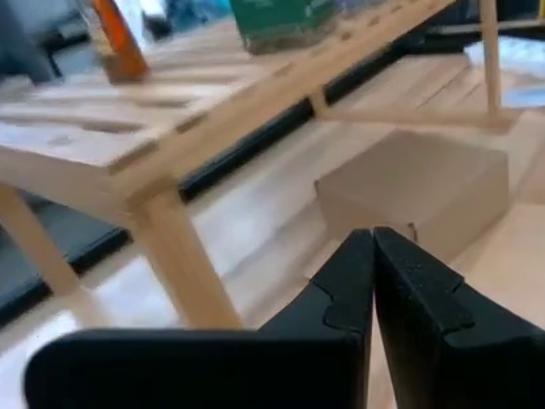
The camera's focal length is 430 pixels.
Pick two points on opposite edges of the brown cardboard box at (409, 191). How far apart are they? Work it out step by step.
Physical size ~ 14.5 cm
Opposite edges: (327, 174), (504, 212)
Size in pixels = sqrt((504 - 327)**2 + (212 - 174)**2) = 181 px
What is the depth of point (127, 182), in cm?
15.1
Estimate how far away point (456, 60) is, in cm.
71.8
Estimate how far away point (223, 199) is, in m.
0.491
